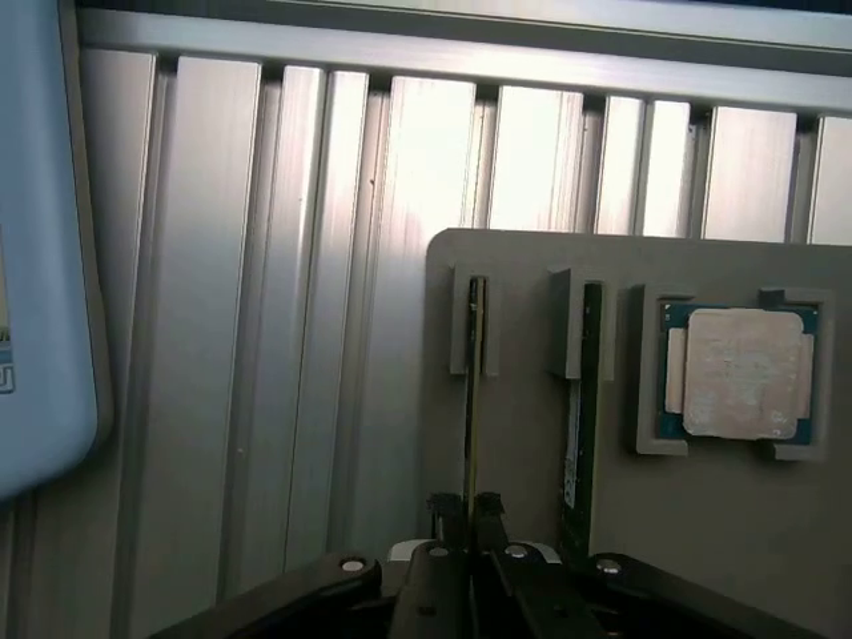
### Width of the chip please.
Roughly 0.051 meters.

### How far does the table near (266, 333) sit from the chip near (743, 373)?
Roughly 0.167 meters.

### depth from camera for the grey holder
Roughly 0.188 meters.

